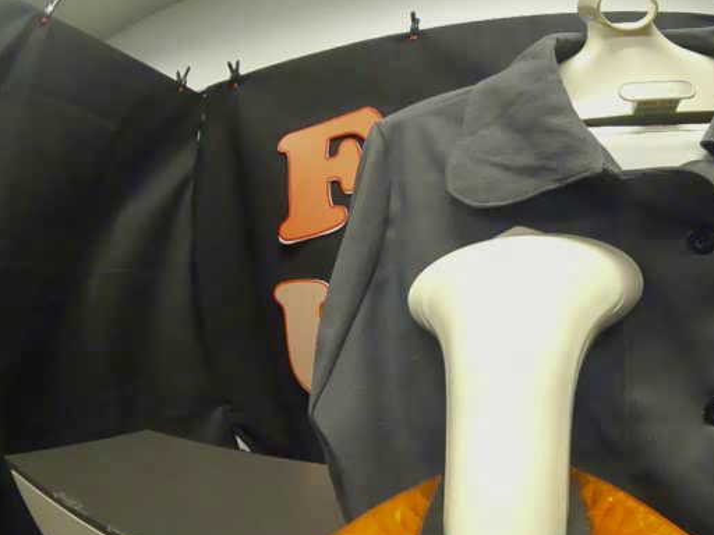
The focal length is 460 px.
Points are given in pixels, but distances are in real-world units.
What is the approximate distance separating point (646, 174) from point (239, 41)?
1637 mm

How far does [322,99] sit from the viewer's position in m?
1.152

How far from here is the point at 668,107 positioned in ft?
0.725

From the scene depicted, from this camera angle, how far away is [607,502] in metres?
0.097

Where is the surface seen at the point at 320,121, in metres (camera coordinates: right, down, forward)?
(-0.116, -0.428, 1.138)

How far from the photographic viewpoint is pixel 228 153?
1.269 metres

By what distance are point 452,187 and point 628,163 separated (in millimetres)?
103

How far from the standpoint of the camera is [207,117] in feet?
4.392

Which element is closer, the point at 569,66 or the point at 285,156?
the point at 569,66

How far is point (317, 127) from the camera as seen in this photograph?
1137 mm

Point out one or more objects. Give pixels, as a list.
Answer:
- white garment steamer (509, 439)

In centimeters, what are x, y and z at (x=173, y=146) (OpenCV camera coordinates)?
(-56.3, -39.6, 122.9)

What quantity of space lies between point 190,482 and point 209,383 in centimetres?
75.2

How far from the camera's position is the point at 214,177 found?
4.172 ft

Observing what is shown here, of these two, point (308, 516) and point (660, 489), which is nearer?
point (660, 489)

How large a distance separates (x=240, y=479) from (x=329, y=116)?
37.96 inches

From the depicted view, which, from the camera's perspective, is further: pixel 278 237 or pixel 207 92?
pixel 207 92

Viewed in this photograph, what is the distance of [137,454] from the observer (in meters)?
0.585
